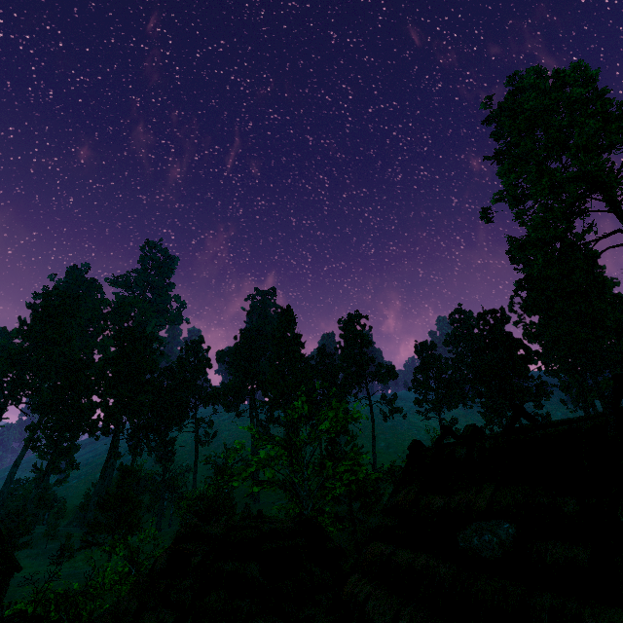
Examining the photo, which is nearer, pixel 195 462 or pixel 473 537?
pixel 473 537

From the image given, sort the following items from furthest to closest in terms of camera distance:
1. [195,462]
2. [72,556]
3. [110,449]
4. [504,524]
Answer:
[195,462]
[110,449]
[72,556]
[504,524]

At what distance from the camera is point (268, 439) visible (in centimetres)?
2070

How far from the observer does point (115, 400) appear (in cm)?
4688

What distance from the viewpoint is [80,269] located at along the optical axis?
252 feet

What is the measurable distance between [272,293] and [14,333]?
148ft

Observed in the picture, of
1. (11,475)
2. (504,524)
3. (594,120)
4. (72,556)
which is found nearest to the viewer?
(504,524)

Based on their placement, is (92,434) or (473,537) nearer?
(473,537)

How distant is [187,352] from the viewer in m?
58.8

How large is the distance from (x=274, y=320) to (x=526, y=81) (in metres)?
55.7

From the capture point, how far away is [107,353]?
58688 millimetres

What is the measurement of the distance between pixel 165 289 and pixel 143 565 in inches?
2525

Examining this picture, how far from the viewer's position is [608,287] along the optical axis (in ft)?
118

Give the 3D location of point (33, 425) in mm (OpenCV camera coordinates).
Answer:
(-36886, 15181, 41344)

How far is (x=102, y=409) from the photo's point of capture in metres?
43.7

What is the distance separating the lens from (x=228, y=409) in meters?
54.4

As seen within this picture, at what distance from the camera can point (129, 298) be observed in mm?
61969

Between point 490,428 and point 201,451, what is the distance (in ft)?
225

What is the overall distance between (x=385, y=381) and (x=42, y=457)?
67.2m

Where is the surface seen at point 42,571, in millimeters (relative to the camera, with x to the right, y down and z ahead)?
(-28568, 27638, 33062)

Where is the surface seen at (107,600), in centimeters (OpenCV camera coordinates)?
(-1461, 2067, 2231)

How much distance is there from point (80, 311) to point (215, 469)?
4805cm

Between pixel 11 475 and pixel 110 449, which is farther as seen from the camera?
pixel 11 475
